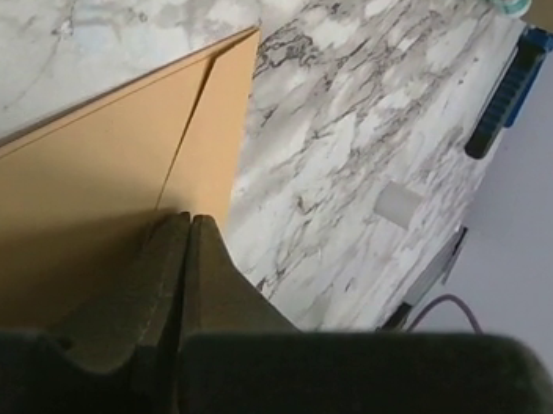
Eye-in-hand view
What's the depth of the spot at pixel 377,149 in this frame?

28.6 cm.

How far into the scene is the spot at pixel 13,314, counting from the camera?

11.1 cm.

Need to know if the spot at pixel 159,195 is further from the camera than the spot at pixel 446,11. Answer yes or no.

No.

Work out how far the spot at pixel 264,290 is from the camera's viewpoint.

24.2 cm.

How far does the spot at pixel 228,207 lie from the point of view of this shot?

17.6 cm.

What's the distance from my viewpoint to the spot at pixel 335,261?

32.1 cm.

I need the actual distance from the spot at pixel 446,11 to the spot at pixel 377,149, not the on-screen one.

6.8 cm.

